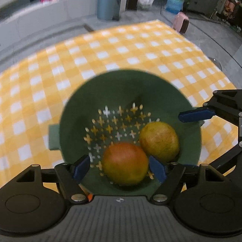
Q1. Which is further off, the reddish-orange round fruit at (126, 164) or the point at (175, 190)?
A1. reddish-orange round fruit at (126, 164)

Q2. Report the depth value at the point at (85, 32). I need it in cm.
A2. 108.4

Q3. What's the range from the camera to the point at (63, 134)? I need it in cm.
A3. 16.6

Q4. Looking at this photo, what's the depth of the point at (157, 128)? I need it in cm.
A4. 20.0

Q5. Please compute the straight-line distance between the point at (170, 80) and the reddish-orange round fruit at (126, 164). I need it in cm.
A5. 25.2

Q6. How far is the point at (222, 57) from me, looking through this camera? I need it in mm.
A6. 1251

